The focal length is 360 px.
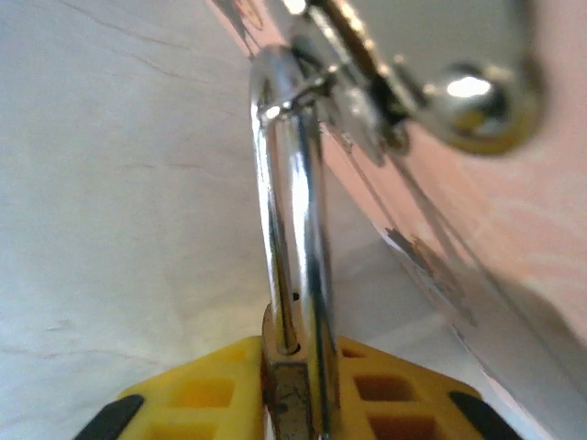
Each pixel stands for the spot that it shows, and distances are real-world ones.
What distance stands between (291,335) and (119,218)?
0.180 ft

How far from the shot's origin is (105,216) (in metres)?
0.092

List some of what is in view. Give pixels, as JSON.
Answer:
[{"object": "padlock", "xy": [291, 230]}]

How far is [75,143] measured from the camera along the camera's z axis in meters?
0.089

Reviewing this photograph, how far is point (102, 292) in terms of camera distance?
9.5 centimetres

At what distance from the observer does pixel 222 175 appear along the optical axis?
9.4 cm

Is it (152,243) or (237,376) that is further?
(152,243)

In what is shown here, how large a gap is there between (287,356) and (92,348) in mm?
62

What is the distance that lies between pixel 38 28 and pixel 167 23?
0.030 meters

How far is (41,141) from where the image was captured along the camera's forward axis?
88 mm

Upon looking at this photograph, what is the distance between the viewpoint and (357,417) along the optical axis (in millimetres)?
57

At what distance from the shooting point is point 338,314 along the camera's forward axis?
10.4 cm

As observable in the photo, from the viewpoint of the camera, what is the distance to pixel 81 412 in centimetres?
10.0

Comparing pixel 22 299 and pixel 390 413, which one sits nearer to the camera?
pixel 390 413

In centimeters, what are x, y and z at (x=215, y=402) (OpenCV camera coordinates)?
(-1.5, 3.7, 7.4)

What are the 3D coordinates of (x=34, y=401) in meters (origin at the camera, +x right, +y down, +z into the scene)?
(-0.070, 0.050, 0.098)

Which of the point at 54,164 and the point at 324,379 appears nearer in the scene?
the point at 324,379

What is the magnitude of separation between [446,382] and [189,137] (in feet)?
0.260
